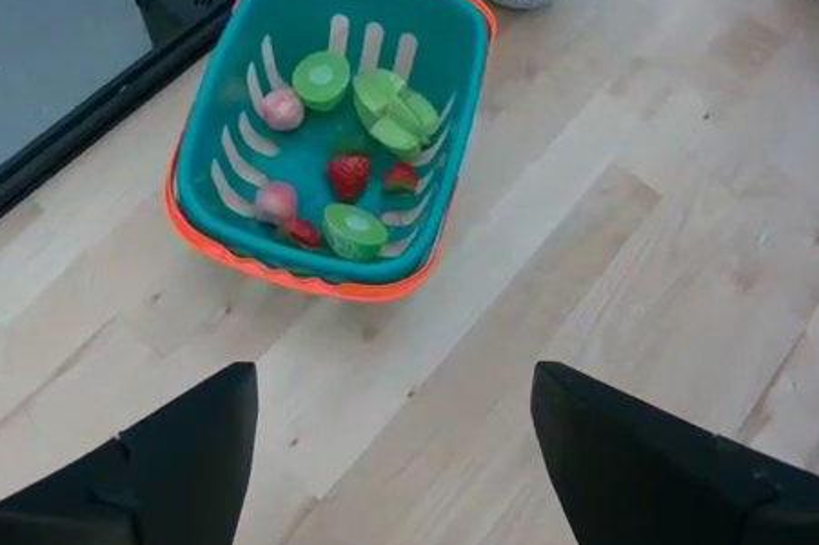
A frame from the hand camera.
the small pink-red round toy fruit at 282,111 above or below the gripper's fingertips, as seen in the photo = above
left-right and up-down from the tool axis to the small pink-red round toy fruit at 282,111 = left by 6 cm, up by 3 cm
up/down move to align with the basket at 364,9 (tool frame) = up by 10 cm
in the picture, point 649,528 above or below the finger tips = below
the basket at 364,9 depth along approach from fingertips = 37 cm
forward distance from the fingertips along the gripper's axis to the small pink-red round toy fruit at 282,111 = 36 cm
